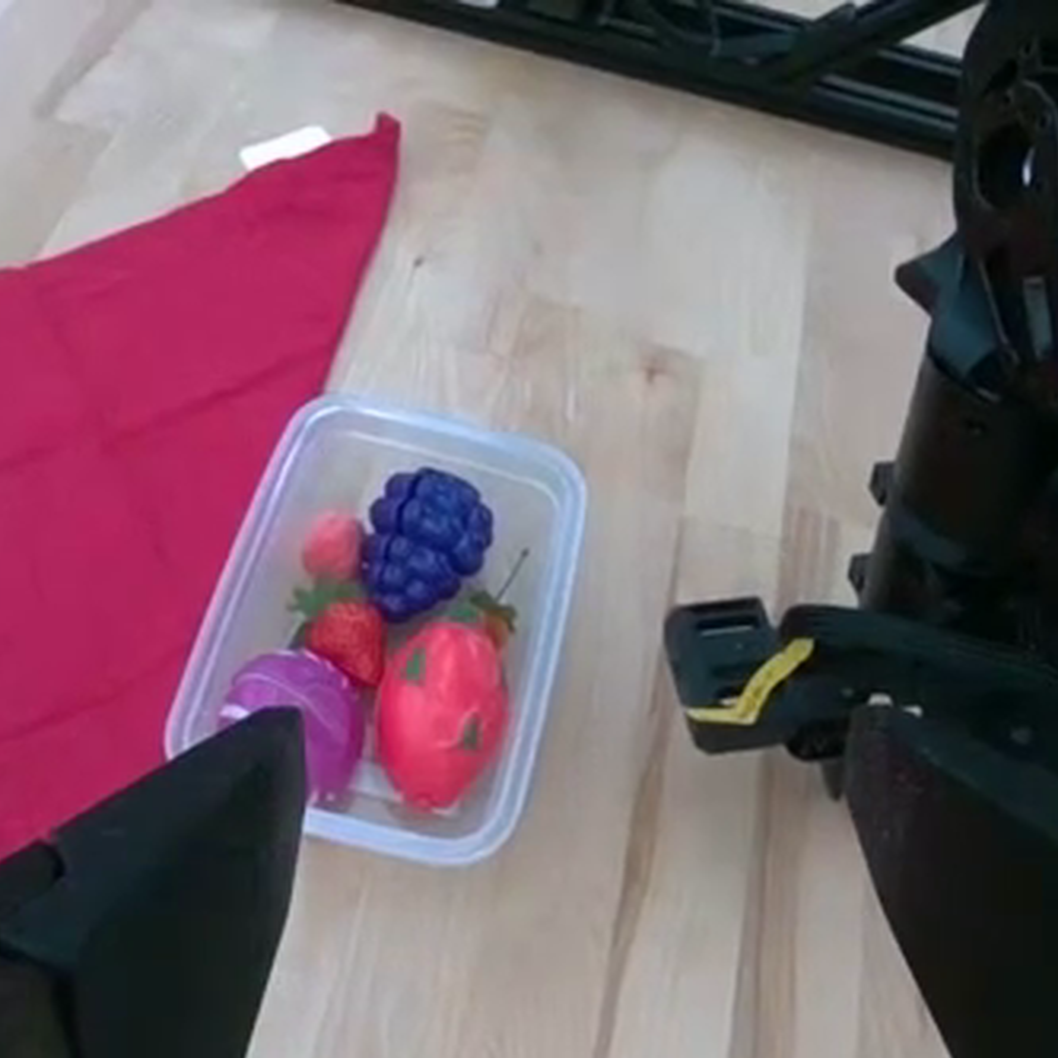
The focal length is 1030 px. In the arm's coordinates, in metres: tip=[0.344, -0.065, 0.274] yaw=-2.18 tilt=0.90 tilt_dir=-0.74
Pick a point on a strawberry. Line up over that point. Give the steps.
Strawberry: pixel (344, 624)
Going straight down, the gripper lands at: (395, 1055)
Gap right in the image ≈ -0.028 m
Gap up in the image ≈ 0.145 m
Image right, in the arm's axes = (cos(yaw), sin(yaw)) = (cos(-2.18), sin(-2.18)) = (-0.572, -0.820)
Image up, in the arm's axes = (-sin(yaw), cos(yaw)) = (0.820, -0.572)
Move = gap right × image right + gap up × image up = -0.028 × (-0.572, -0.820) + 0.145 × (0.820, -0.572) = (0.135, -0.060) m
Goal = tip + move = (0.344, -0.065) + (0.135, -0.060) = (0.479, -0.125) m
Length of the move = √(0.135² + (-0.060)²) = 0.148 m
Already lined up (within 0.02 m)? 0.148 ≥ 0.02, so no
